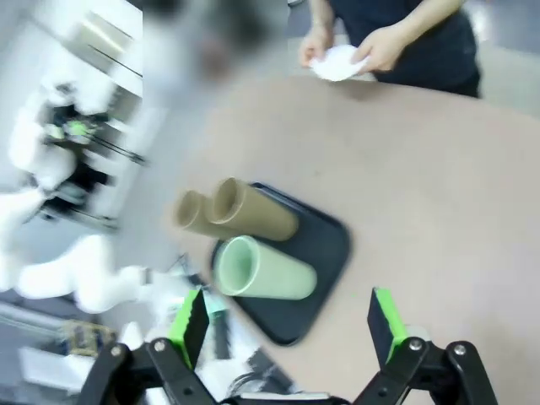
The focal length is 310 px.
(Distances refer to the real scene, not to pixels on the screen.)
The direct distance between the point at (160, 110) and the point at (475, 12) works out to 3.95 m.
The distance of the point at (65, 203) from the point at (383, 131) is about 4.03 m.
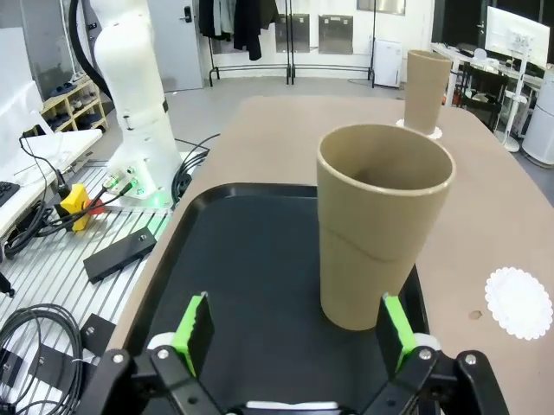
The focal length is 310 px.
The direct distance between the point at (217, 248) and the point at (153, 259) works out to 0.07 m.
The distance of the point at (298, 363) from the point at (344, 11) is about 4.00 m.
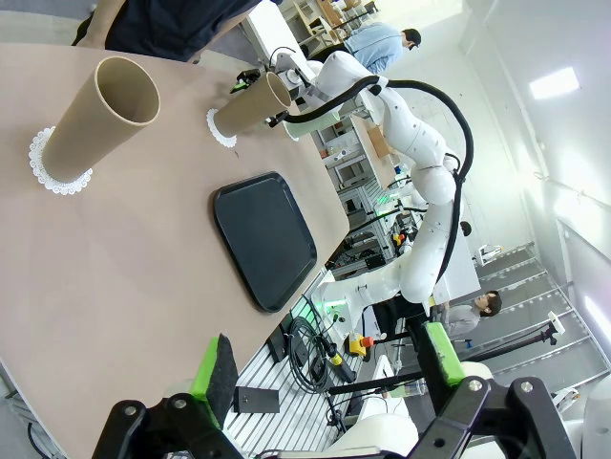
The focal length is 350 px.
The direct distance between the point at (39, 355) and the point at (543, 118) works out to 4.37 m.
The distance of the point at (582, 197) from the point at (282, 417) is about 3.71 m.
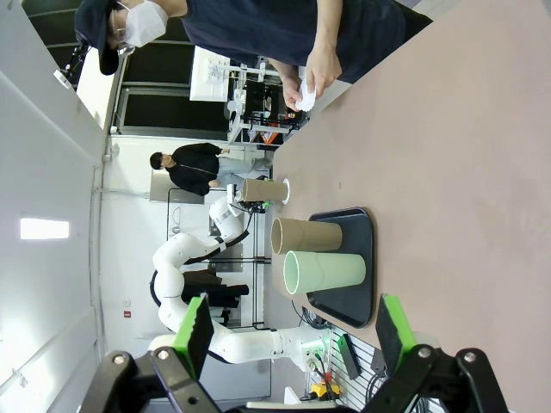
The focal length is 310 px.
The direct distance between the point at (315, 371) and the point at (56, 301) works out to 3.10 m.
The distance of the point at (121, 291) from the point at (23, 148) is about 2.68 m.
